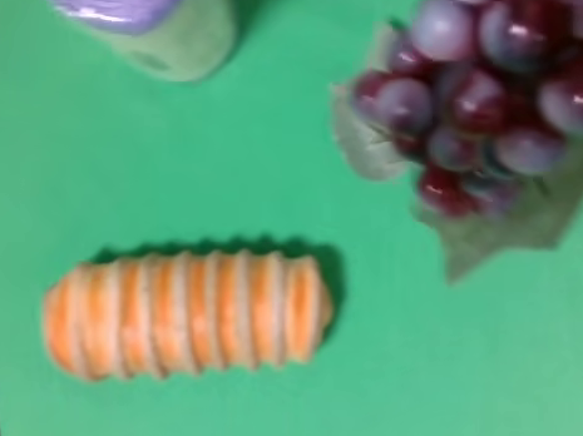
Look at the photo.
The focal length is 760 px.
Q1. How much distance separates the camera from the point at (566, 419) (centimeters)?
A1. 40.4 cm

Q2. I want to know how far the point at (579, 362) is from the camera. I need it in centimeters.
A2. 40.3 cm

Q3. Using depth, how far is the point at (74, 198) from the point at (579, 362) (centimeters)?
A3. 28.4 cm

